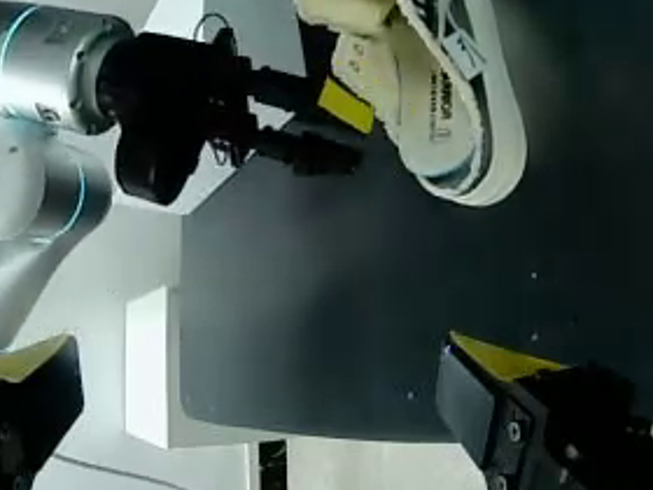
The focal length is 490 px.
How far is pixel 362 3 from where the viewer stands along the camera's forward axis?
0.365m

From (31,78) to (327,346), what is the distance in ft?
1.197

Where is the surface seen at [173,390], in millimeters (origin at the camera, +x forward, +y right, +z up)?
(1205, -386, -391)

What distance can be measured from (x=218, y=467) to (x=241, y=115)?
167.8 cm

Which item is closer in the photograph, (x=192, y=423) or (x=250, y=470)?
(x=192, y=423)

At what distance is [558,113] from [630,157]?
6.6 centimetres

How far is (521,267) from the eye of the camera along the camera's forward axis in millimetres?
327

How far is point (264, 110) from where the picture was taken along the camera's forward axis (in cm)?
57.4

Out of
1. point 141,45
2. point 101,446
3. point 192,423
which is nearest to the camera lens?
point 141,45

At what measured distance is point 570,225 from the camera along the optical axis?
0.298 m

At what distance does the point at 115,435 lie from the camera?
148.4cm

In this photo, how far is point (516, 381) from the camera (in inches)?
3.52

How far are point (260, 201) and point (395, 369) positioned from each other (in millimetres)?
312

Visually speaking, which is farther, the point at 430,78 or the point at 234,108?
the point at 430,78

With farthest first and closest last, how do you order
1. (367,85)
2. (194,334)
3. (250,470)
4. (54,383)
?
(250,470), (194,334), (367,85), (54,383)

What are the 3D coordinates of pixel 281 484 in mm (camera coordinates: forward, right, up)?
(1775, -150, -951)

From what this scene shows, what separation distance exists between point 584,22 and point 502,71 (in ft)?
0.251

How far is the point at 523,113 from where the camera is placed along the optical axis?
1.088 feet

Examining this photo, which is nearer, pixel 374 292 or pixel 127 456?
pixel 374 292

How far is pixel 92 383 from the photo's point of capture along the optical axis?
1.482 metres

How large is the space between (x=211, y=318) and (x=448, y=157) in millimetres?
494

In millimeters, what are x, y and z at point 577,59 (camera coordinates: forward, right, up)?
(294, 180, 121)

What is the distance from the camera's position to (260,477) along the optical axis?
5.675 feet
